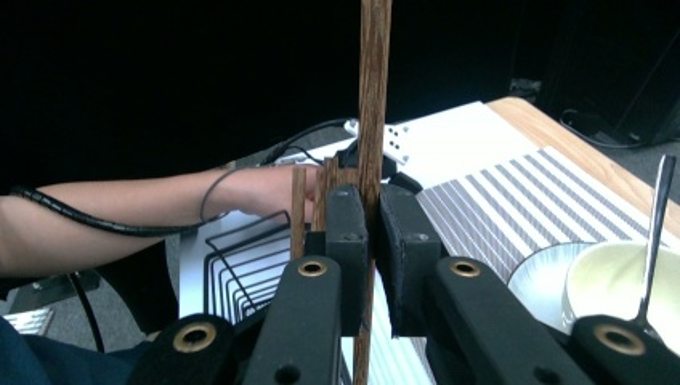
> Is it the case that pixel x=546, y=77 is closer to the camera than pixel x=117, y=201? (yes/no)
no
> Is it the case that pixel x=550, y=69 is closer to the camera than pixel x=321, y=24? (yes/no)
no
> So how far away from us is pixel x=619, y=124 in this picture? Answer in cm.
131 cm
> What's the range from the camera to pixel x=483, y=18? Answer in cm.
117 cm
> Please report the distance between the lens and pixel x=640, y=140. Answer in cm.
131 cm
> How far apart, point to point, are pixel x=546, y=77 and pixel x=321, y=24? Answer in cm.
126 cm
